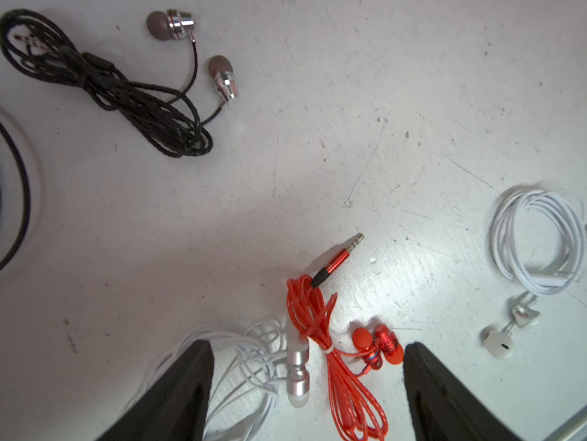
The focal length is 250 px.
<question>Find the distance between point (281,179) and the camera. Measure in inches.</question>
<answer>I'd estimate 5.6in.</answer>
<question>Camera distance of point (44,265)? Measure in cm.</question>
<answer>Estimated at 13.7cm.</answer>
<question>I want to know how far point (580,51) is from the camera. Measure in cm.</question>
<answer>Roughly 15.1cm from the viewpoint.</answer>
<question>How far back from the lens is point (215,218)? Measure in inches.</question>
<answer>The camera is 5.6in from point (215,218).</answer>
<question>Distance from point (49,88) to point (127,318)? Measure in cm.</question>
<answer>Around 11.8cm, point to point.</answer>
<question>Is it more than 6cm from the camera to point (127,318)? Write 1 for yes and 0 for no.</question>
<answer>1</answer>
